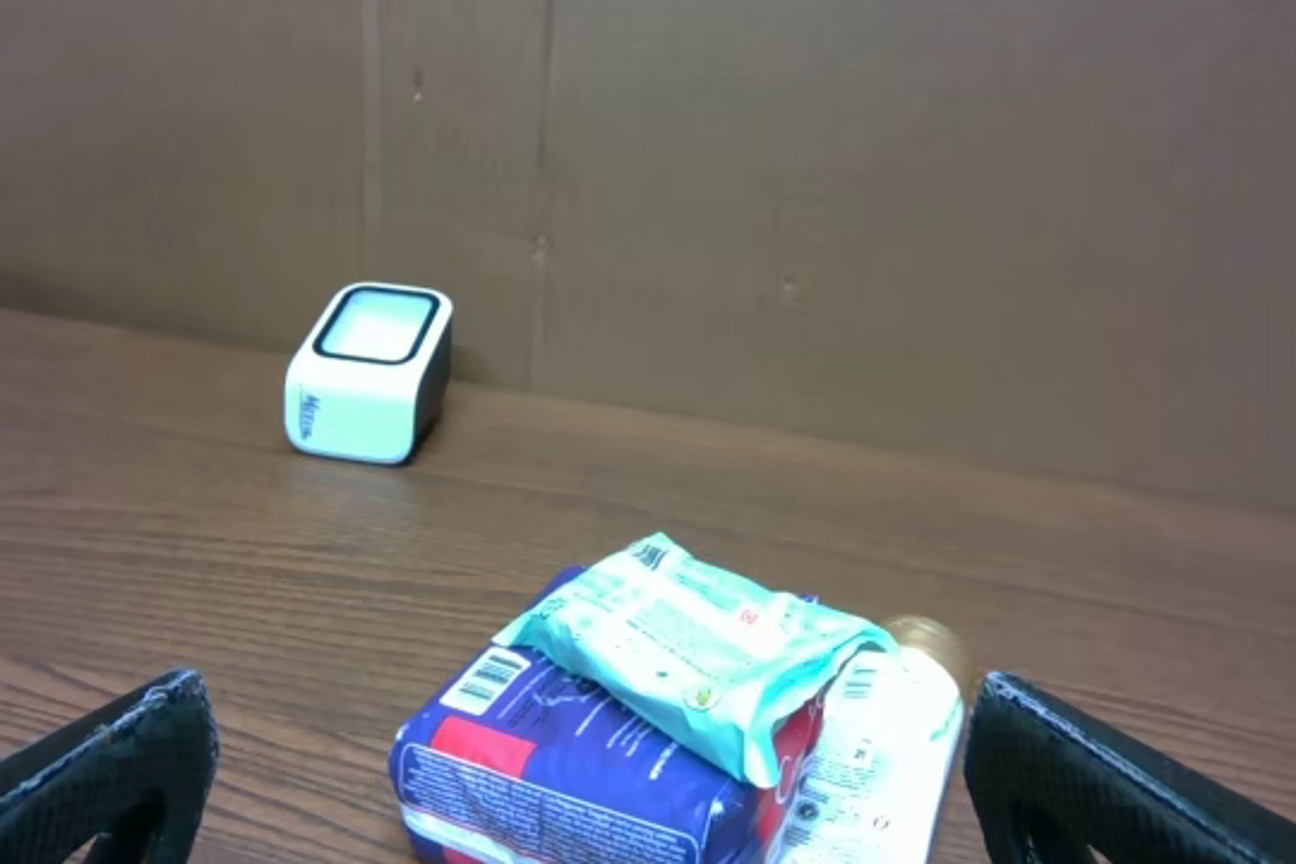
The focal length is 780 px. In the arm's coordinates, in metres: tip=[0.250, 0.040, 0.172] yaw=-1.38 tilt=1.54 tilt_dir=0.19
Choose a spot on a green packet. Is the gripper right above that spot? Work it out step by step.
Green packet: at (706, 649)
Spot straight below the gripper: below the image
Offset right in the image ≈ 0.047 m
Offset up in the image ≈ 0.126 m
Image right, in the arm's axes = (cos(yaw), sin(yaw)) = (cos(-1.38), sin(-1.38)) = (0.190, -0.982)
Image up, in the arm's axes = (-sin(yaw), cos(yaw)) = (0.982, 0.190)
Move = offset right × image right + offset up × image up = 0.047 × (0.190, -0.982) + 0.126 × (0.982, 0.190) = (0.133, -0.022) m
Goal = tip + move = (0.250, 0.040) + (0.133, -0.022) = (0.383, 0.018) m
Distance to move = √(0.133² + (-0.022)²) = 0.135 m
Lined up (within 0.02 m)? 0.135 ≥ 0.02, so no
